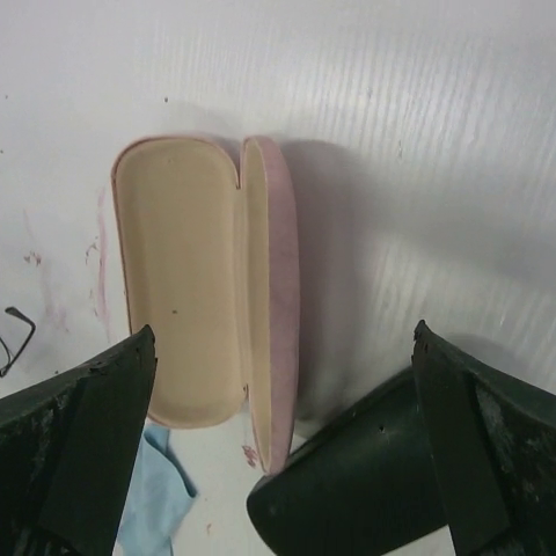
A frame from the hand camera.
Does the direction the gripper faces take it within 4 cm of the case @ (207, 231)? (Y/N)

N.

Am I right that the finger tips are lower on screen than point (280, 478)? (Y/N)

N.

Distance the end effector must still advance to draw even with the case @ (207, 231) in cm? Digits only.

9.2

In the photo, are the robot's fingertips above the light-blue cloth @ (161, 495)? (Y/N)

Y.

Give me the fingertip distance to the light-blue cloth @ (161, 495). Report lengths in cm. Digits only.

25.2

